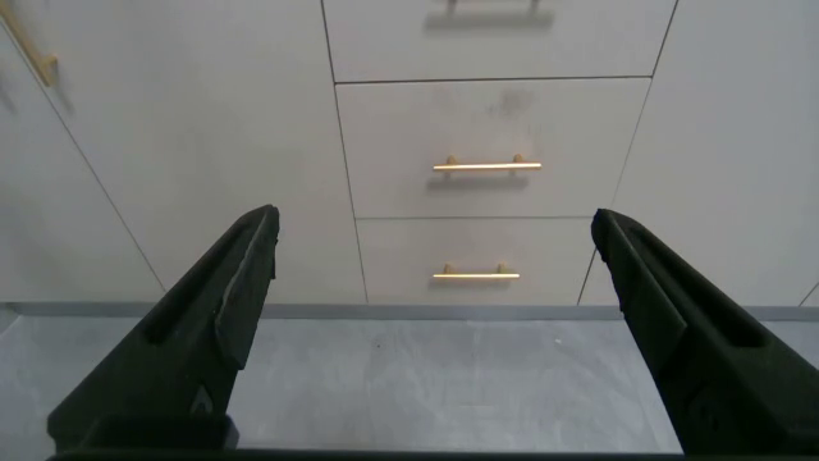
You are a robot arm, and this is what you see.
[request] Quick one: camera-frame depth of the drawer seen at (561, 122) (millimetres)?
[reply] 596 mm
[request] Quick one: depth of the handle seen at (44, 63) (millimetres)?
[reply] 544 mm
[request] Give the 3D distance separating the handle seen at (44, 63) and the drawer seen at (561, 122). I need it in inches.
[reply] 27.8 in
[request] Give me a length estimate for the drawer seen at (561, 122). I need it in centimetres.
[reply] 42.6 cm
